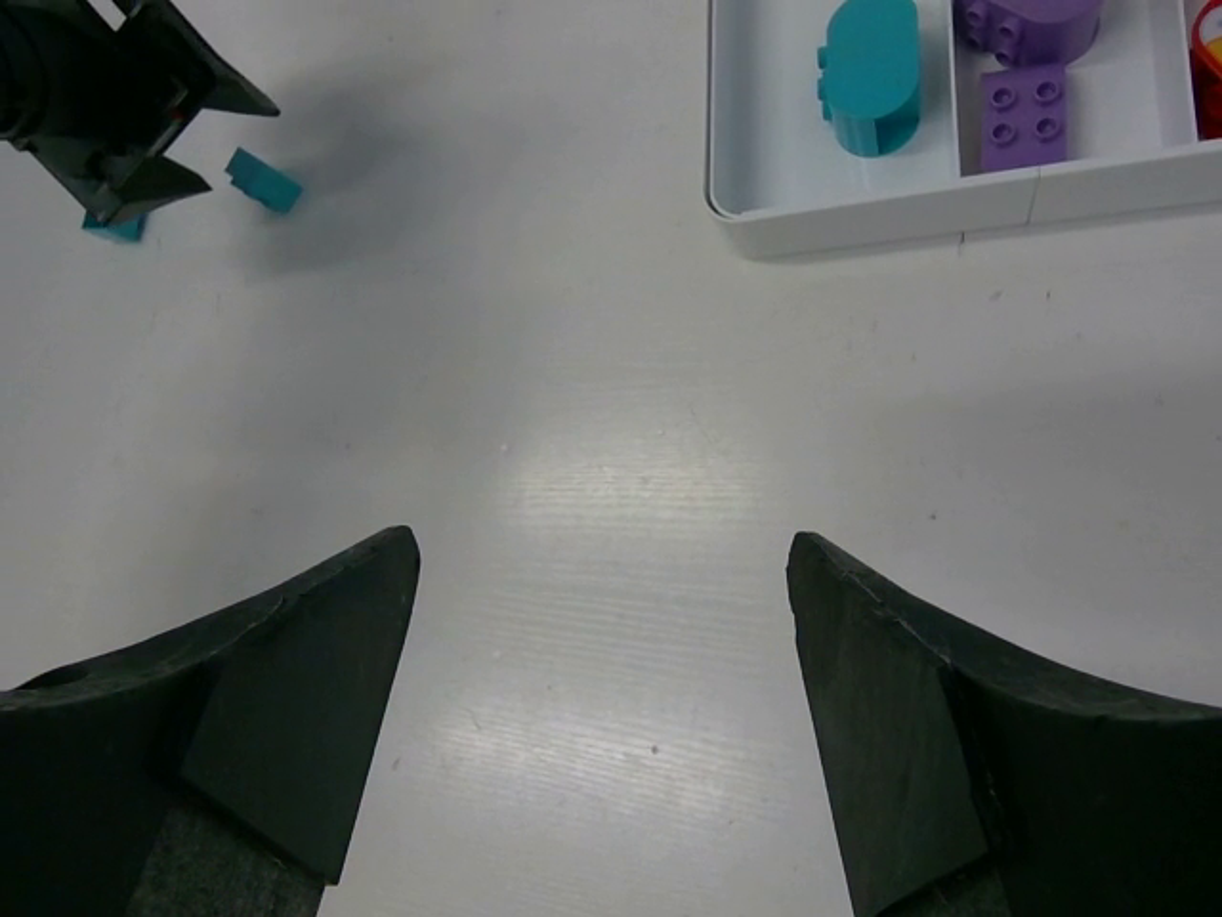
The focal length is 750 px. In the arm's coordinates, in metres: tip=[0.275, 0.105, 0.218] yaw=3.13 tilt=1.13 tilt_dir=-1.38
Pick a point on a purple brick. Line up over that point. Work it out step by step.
Purple brick: at (1028, 115)
Where the gripper would land: (802, 587)
Gap right in the picture: about 0.107 m
Gap up in the picture: about 0.188 m
Picture right, in the arm's axes = (cos(yaw), sin(yaw)) = (cos(3.13), sin(3.13)) = (-1.000, 0.012)
Picture up, in the arm's axes = (-sin(yaw), cos(yaw)) = (-0.012, -1.000)
Move = gap right * picture right + gap up * picture up = 0.107 * (-1.000, 0.012) + 0.188 * (-0.012, -1.000) = (-0.109, -0.187) m
Target = tip + move = (0.275, 0.105) + (-0.109, -0.187) = (0.166, -0.082) m
Length of the move = sqrt((-0.109)^2 + (-0.187)^2) = 0.216 m
Lined up before moving (within 0.02 m)? 0.216 >= 0.02, so no
